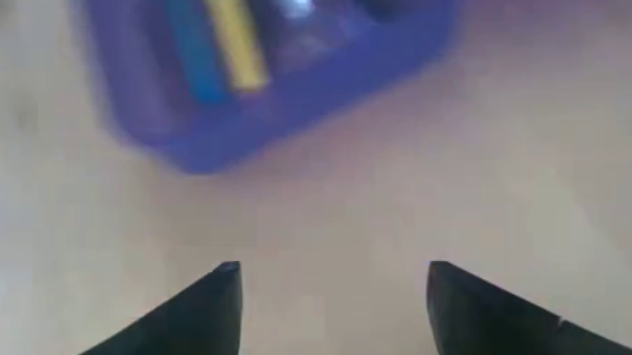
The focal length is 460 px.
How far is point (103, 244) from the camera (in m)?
0.186
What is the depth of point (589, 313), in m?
0.135
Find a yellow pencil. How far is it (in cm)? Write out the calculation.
Location: (235, 41)
Endpoints: (213, 27), (250, 15)
Size in the image = sqrt((250 - 213)^2 + (27 - 15)^2) = 39 px
Actual size ≈ 1.8 cm
Distance = focal length * actual size / size in the image = 460 * 1.8 / 39 = 21.2 cm
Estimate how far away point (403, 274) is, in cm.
15.2
